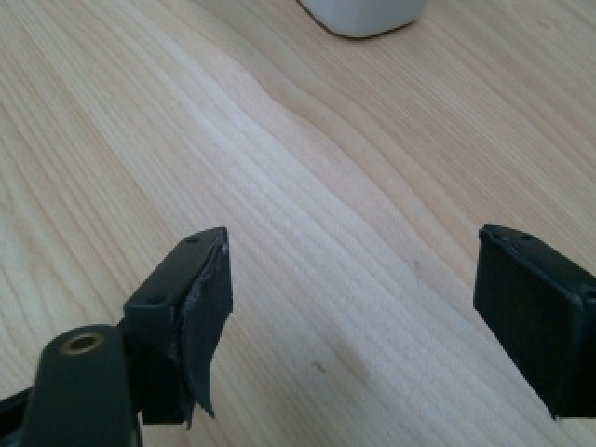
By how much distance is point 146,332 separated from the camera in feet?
0.219

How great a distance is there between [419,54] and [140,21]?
139 mm

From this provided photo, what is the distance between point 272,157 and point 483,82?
0.128 meters

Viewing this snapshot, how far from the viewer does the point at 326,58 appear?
19.8 cm

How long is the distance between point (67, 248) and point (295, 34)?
14.3 cm

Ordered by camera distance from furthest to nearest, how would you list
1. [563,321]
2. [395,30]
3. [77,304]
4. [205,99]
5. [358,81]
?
[395,30] > [358,81] > [205,99] > [77,304] > [563,321]

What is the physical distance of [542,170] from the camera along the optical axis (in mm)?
190

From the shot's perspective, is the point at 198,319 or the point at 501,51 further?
the point at 501,51

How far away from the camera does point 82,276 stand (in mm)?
133

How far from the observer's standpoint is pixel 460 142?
0.189m

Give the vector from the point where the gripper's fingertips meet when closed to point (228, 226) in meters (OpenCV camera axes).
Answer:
(-0.041, -0.005, 0.038)

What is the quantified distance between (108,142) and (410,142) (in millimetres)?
126

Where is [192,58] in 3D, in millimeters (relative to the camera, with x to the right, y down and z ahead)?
(-47, -74, 183)

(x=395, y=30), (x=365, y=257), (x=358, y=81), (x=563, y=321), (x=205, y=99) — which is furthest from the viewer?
(x=395, y=30)

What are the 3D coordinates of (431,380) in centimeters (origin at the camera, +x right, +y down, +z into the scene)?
(4.6, 5.4, 13.7)

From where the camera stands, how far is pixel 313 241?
0.501 ft

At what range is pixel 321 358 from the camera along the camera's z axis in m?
0.134

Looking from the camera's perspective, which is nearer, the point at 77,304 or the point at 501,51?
the point at 77,304

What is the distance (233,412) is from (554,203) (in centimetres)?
16.4

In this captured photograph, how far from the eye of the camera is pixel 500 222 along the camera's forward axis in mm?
171

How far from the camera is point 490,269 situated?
0.089 metres

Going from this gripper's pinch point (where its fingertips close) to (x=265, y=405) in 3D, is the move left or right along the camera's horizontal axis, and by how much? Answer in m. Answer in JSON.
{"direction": "left", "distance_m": 0.025}

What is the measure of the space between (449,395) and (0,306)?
0.476 ft

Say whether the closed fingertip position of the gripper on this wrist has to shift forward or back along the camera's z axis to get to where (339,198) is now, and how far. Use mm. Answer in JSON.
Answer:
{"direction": "forward", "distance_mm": 51}

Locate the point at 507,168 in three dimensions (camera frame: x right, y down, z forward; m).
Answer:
(0.100, -0.026, 0.186)

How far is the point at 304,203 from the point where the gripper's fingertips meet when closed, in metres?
0.051

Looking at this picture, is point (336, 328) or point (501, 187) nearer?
point (336, 328)
